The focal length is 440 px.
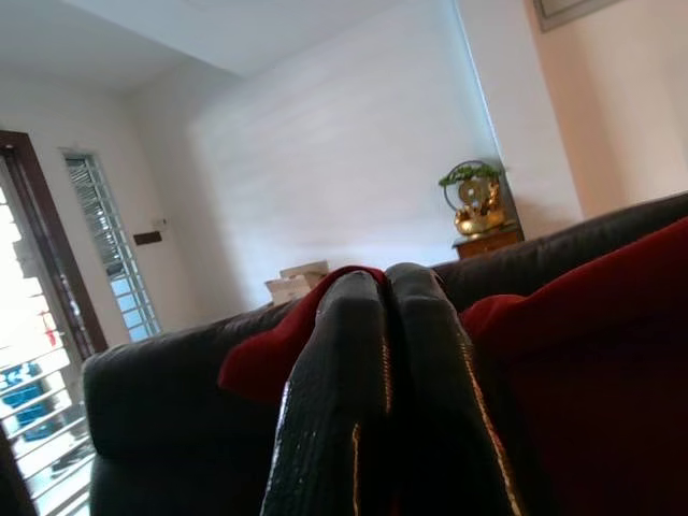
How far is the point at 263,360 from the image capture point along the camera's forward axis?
3.84 inches

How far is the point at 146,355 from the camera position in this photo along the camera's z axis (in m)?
0.828

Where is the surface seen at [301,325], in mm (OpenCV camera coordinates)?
(-10, 15, 95)

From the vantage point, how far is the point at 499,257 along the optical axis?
0.713m

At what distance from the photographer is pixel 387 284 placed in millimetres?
88

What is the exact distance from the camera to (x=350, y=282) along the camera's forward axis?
8.4 centimetres

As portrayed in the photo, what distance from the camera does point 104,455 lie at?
83.8cm

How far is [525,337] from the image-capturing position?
0.285 feet

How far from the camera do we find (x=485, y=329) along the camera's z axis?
0.086 metres

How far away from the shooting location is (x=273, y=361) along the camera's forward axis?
0.316 ft

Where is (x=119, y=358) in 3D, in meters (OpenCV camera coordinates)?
(-0.442, 0.198, 0.849)

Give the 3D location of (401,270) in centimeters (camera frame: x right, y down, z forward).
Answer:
(1.1, 0.3, 8.8)
